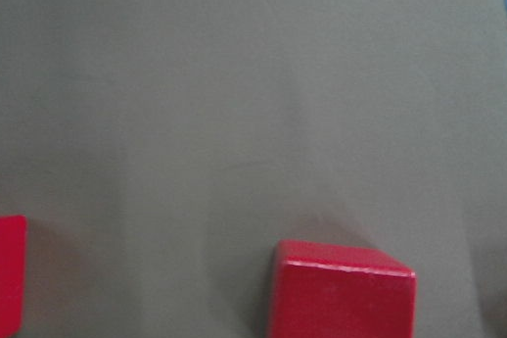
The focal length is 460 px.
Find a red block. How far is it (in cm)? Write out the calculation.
Pixel: (344, 300)
Opposite edges: (272, 298), (413, 310)
Apparent size = sqrt((413 - 272)^2 + (310 - 298)^2) = 142 px
True size ≈ 4.9 cm
Distance = focal length * true size / apparent size = 460 * 4.9 / 142 = 15.9 cm
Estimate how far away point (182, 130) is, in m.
0.214
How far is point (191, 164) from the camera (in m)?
0.213
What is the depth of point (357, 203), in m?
0.214
